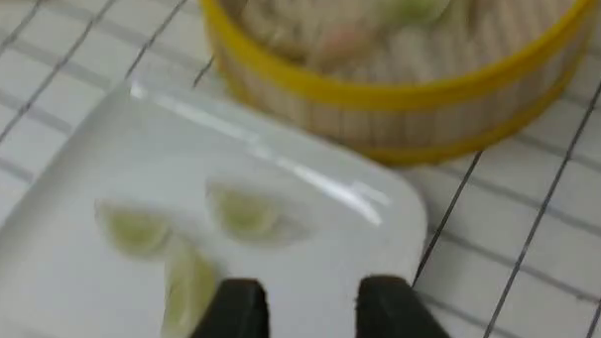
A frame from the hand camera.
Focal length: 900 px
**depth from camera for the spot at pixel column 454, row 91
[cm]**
47 cm

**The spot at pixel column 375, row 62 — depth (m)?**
0.53 m

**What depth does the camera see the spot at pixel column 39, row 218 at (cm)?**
53 cm

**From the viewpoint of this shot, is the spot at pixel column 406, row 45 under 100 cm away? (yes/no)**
yes

